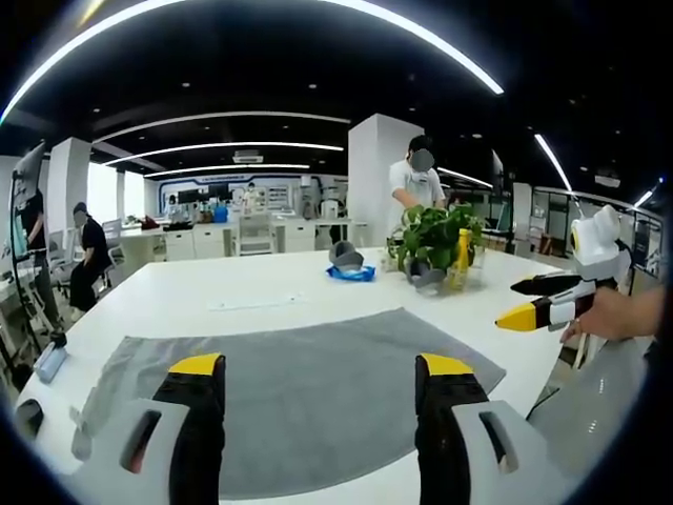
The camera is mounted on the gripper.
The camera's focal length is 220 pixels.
The white paper strip at (252, 303) sits 1.9 feet from the camera.
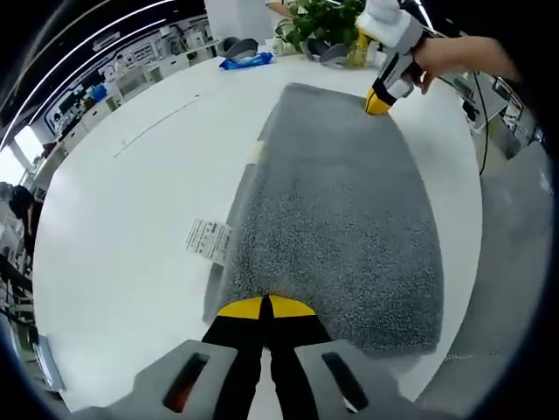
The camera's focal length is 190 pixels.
The surface at (181, 208) sits 0.6 feet from the camera.
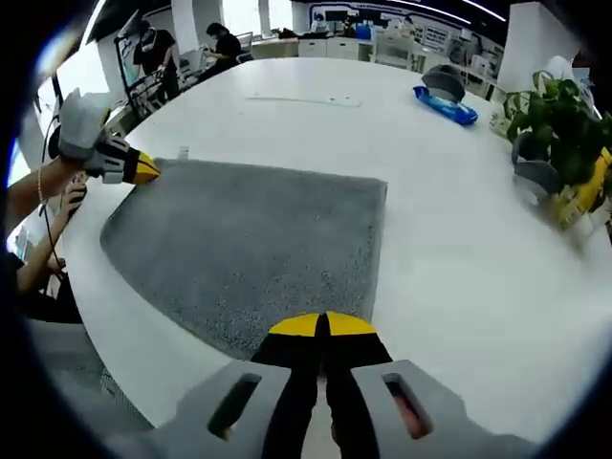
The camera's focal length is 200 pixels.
The blue cloth at (445, 105) sits 1.1 feet from the camera.
